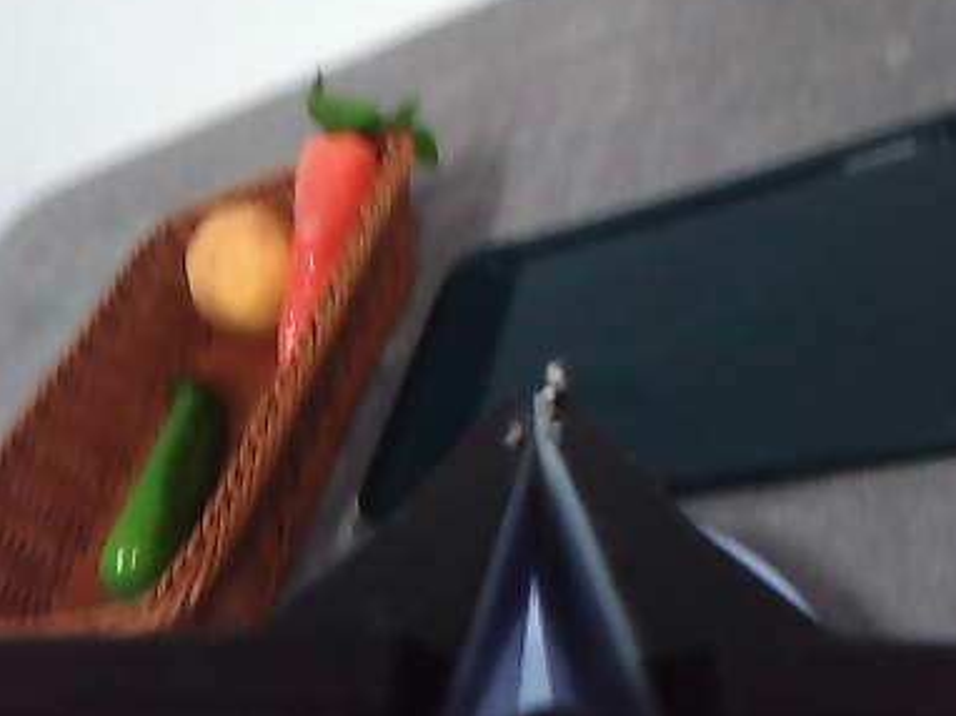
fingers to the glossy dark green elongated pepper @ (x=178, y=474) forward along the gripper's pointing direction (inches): 12
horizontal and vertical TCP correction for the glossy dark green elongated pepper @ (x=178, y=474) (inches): 6 to the left and 8 down
